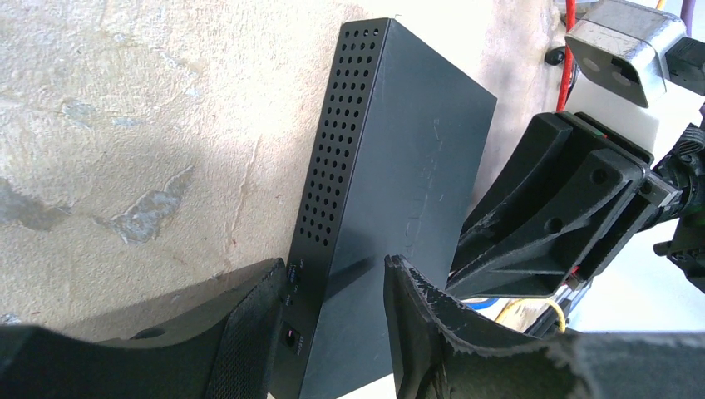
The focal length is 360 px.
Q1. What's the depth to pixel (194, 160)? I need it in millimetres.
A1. 114 millimetres

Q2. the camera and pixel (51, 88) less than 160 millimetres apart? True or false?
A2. true

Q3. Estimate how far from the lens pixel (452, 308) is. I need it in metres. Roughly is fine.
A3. 0.09 metres

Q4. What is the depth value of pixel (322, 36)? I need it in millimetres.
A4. 136 millimetres

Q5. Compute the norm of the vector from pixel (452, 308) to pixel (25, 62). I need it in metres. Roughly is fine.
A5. 0.12 metres

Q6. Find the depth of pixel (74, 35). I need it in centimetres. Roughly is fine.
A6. 9 centimetres

